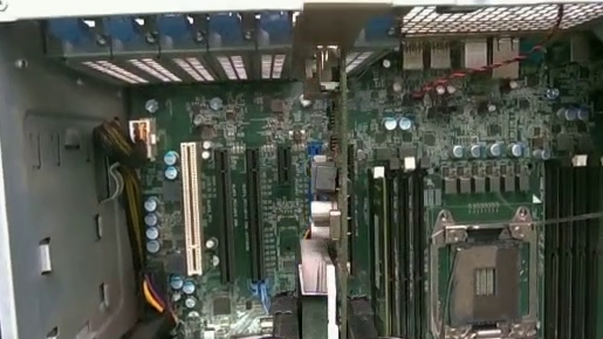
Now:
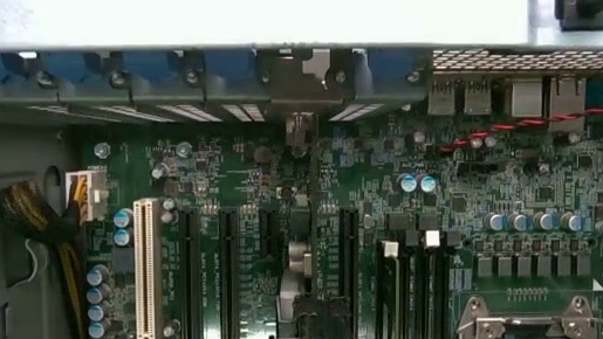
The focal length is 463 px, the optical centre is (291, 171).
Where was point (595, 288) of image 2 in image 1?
[534, 201]
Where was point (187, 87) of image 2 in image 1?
[244, 41]
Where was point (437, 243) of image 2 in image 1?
[413, 167]
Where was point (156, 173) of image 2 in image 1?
[196, 121]
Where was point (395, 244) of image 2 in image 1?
[381, 168]
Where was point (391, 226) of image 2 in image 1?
[378, 157]
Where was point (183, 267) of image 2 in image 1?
[219, 194]
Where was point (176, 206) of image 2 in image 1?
[211, 147]
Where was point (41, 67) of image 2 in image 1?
[148, 30]
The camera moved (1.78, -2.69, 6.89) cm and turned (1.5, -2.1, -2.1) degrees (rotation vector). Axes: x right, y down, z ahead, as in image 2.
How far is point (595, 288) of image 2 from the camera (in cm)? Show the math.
Match in image 1: (534, 201)
Lens distortion: small
Without the rotation = (534, 201) rotated by (-1.5, 2.1, 2.1) degrees = (555, 223)
Shift in y = 223 - 288 = -65 px
Pixels from centre = 223 - 171 = 52 px
Depth = (focal length × move down - pixels from centre × move ahead) / shift = (463 × (-2.69) - 52 × 6.89) / (-65) = (-1245.47 - 358.28) / (-65) = -1603.75 / (-65) = 24.7 cm
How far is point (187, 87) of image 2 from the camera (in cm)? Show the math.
Match in image 1: (244, 41)
Lens distortion: small
Without the rotation = (244, 41) rotated by (-1.5, 2.1, 2.1) degrees = (266, 53)
Shift in x = 266 - 187 = 79 px
Pixels from centre = 266 - 291 = -25 px
Depth = (focal length × move right - pixels from centre × move ahead) / shift = (463 × 1.78 - (-25) × 6.89) / 79 = (824.14 - (-172.25)) / 79 = 996.39 / 79 = 12.6 cm
